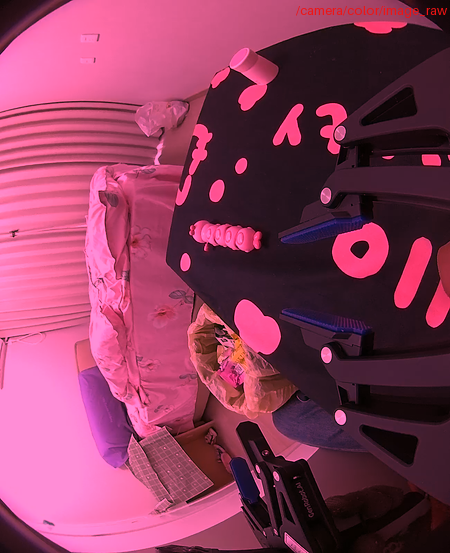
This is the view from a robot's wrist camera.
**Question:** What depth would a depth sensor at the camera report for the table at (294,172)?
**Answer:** 23.0 cm

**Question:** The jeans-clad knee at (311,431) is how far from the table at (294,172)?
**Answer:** 39.4 cm

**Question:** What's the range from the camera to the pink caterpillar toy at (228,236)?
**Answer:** 28.9 cm

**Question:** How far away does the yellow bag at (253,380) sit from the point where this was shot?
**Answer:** 31.7 cm

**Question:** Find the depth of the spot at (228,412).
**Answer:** 136.0 cm

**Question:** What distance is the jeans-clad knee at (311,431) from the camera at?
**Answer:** 27.1 cm

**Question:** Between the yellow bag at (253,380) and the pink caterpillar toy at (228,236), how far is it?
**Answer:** 22.8 cm

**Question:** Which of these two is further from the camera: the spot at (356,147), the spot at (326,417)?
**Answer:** The spot at (326,417)

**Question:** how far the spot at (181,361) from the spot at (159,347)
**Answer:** 19.8 cm

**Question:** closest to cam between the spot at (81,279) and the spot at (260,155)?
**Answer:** The spot at (260,155)

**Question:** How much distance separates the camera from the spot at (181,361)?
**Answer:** 101.8 cm

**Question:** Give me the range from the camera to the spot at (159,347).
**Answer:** 87.9 cm

